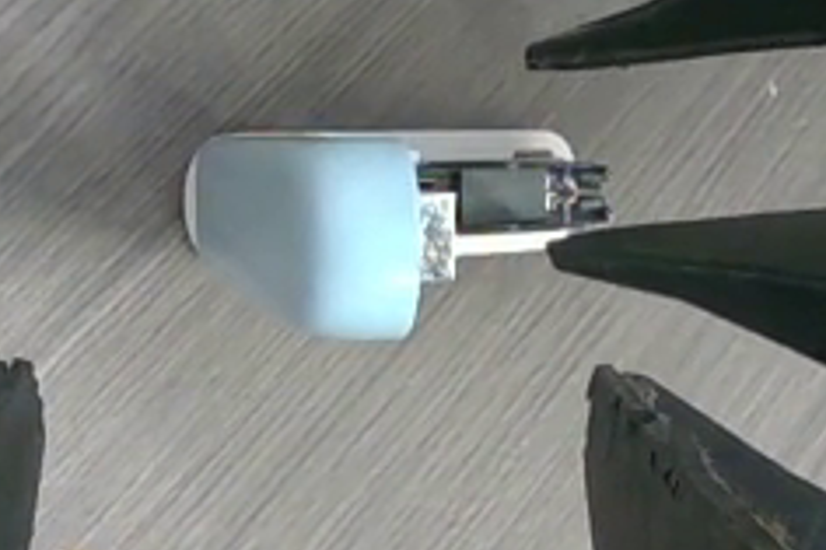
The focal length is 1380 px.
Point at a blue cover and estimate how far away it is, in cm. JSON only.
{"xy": [309, 222], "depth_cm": 18.8}
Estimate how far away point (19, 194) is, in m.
0.276
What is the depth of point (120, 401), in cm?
29.1
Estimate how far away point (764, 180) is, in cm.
39.7
